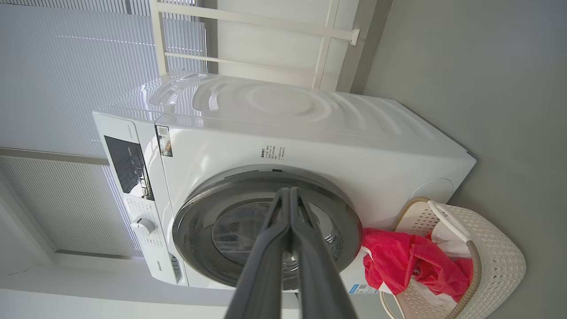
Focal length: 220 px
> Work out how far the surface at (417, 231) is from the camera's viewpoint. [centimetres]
57.1 cm
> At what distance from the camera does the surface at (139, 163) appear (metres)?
0.485 m
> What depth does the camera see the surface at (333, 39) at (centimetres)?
123.0 cm
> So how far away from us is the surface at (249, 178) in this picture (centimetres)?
45.3 cm
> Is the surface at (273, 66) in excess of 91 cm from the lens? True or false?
true
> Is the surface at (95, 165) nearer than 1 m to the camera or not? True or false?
false
